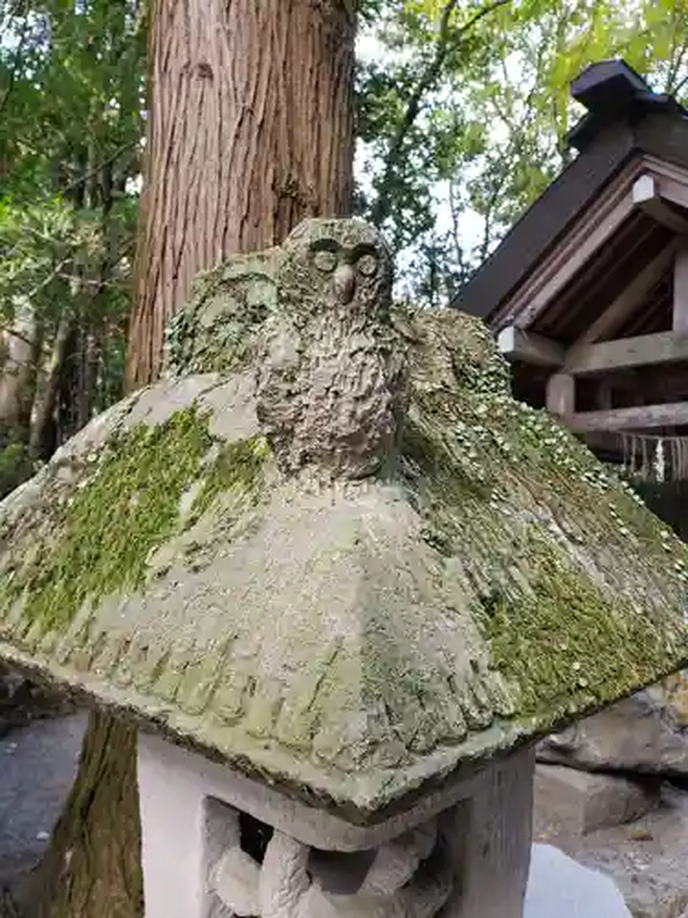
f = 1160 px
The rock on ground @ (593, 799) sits 298 centimeters from the camera.
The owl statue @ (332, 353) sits 121 centimeters from the camera.
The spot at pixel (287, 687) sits 113 centimeters from the camera.
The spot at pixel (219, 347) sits 147 centimeters from the camera.
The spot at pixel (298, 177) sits 195 centimeters from the camera.
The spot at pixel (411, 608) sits 115 centimeters from the camera.
